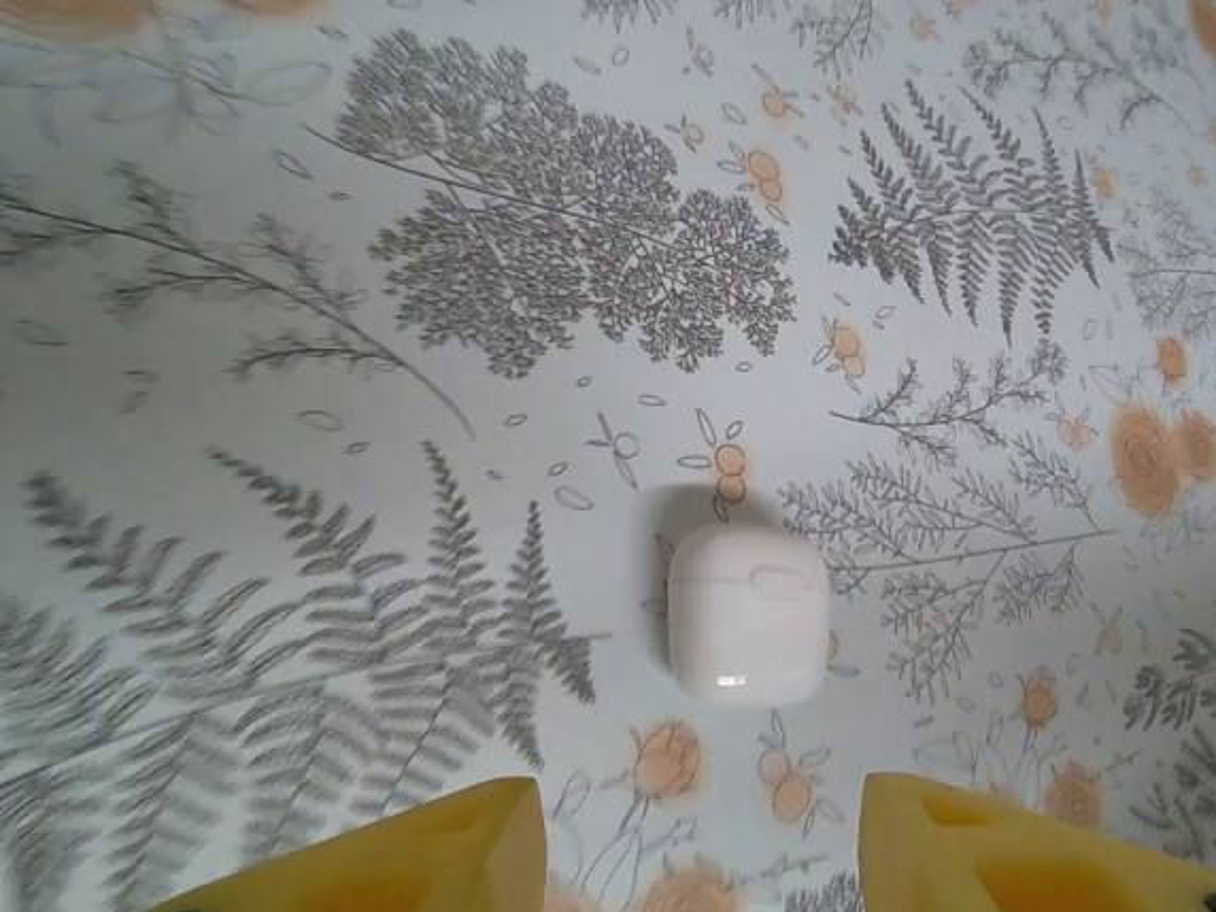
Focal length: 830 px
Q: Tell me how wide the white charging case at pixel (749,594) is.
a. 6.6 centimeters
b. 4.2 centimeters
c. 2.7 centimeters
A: b
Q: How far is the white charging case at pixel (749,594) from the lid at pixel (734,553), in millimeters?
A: 10 millimeters.
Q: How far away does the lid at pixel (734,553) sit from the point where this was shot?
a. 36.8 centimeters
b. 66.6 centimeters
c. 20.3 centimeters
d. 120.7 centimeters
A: c
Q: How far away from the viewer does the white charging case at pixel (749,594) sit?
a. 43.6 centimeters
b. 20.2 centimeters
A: b
